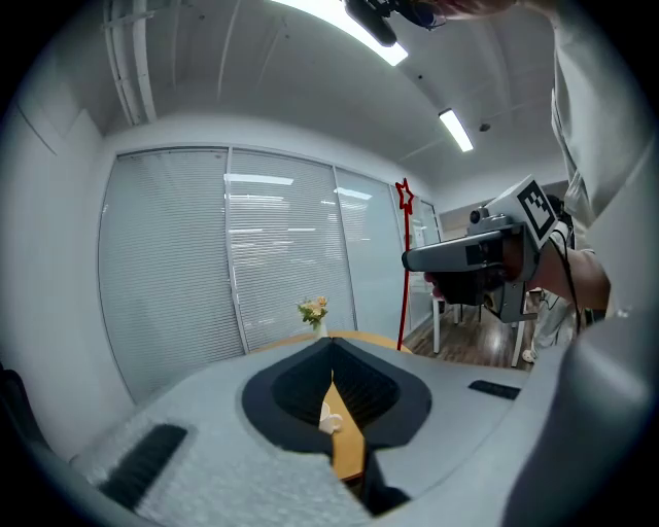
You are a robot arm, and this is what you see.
Camera distance of the point at (449, 163)?
a: 1.7 m
b: 2.6 m
c: 4.2 m
Answer: b: 2.6 m
2.5 m: is the point at (362, 170) farther than that from the camera?
a: Yes
b: No
Answer: b: No
Who's farther from the camera here, the point at (341, 195) or the point at (448, 171)?
a: the point at (448, 171)
b: the point at (341, 195)
Answer: a: the point at (448, 171)
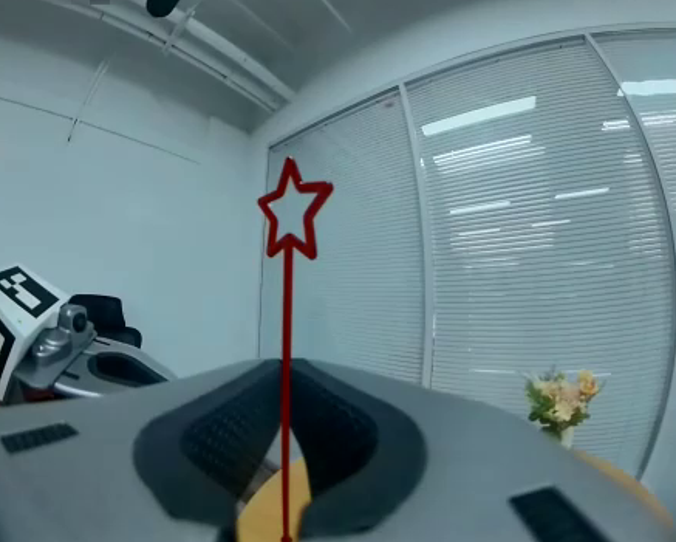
Camera distance of the point at (225, 195)?
a: 1.1 m
b: 3.5 m
c: 2.3 m
d: 1.6 m
Answer: d: 1.6 m
2 m: is the point at (143, 183) farther than that from the camera?
a: No
b: Yes
Answer: a: No
Who's farther from the camera here, the point at (172, 39) or the point at (305, 70)?
a: the point at (172, 39)
b: the point at (305, 70)
Answer: b: the point at (305, 70)
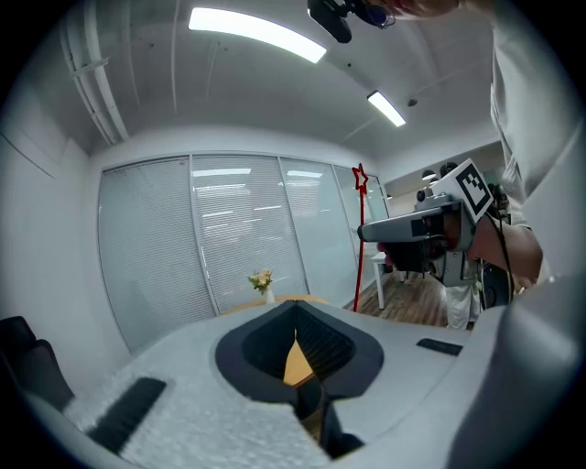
Camera distance of the point at (387, 156)?
a: 2.8 m
b: 1.3 m
Answer: a: 2.8 m
2 m: is the point at (177, 235) farther than that from the camera?
a: No
b: Yes
Answer: a: No
Who's farther from the camera here, the point at (186, 299) or the point at (283, 175)?
a: the point at (283, 175)
b: the point at (186, 299)
Answer: a: the point at (283, 175)
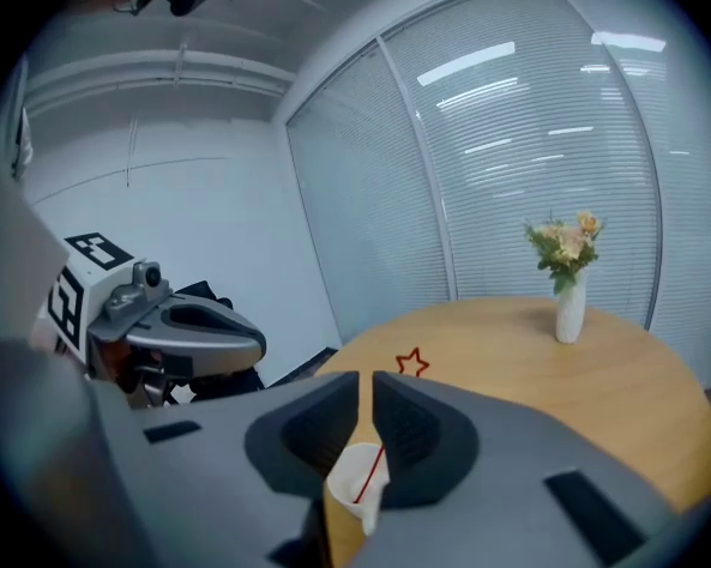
Camera distance of the point at (329, 182)?
a: 2.5 m
b: 0.3 m
c: 0.6 m
d: 1.2 m
Answer: d: 1.2 m
0.3 m: is the star @ (413, 363) farther than that from the camera?
a: No
b: Yes
Answer: b: Yes
Who's farther from the camera here, the point at (215, 143) or the point at (423, 169)?
a: the point at (215, 143)
b: the point at (423, 169)
Answer: a: the point at (215, 143)
